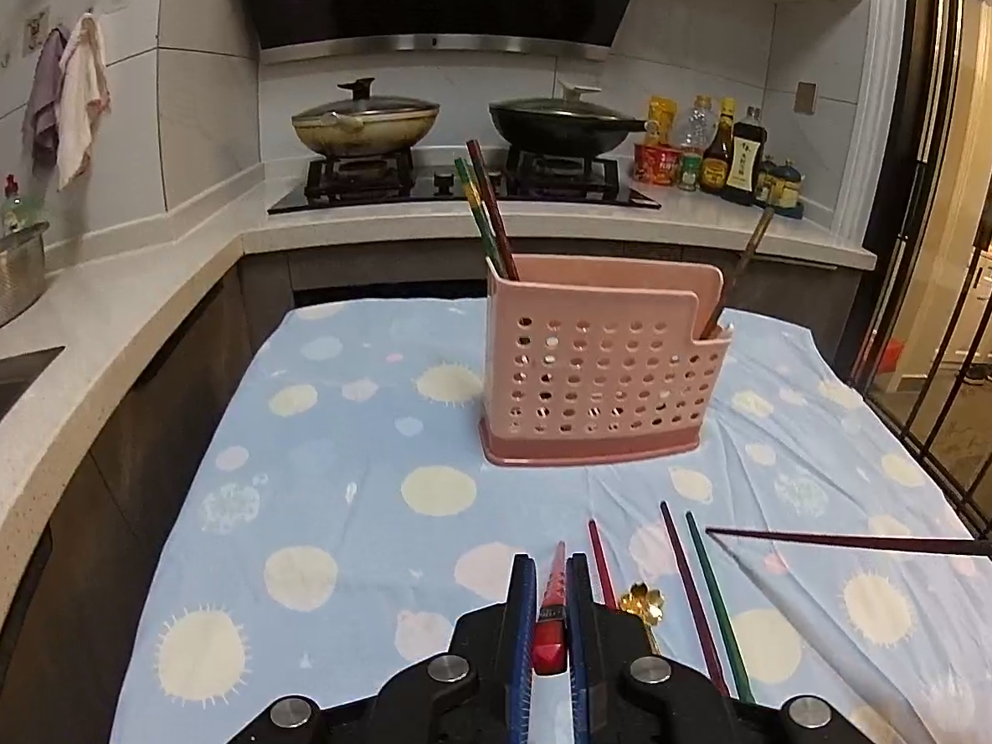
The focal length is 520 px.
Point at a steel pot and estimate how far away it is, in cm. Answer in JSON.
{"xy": [388, 123], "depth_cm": 83.1}
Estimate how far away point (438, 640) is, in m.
0.270
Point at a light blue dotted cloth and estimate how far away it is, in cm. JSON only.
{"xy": [346, 516], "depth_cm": 33.4}
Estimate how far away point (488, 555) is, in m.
0.323
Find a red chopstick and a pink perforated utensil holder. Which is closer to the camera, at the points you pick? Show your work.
Red chopstick: at (685, 572), depth ≈ 32.5 cm
Pink perforated utensil holder: at (597, 372), depth ≈ 36.1 cm
Depths: 32.5 < 36.1
Answer: red chopstick
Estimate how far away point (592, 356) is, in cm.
35.2
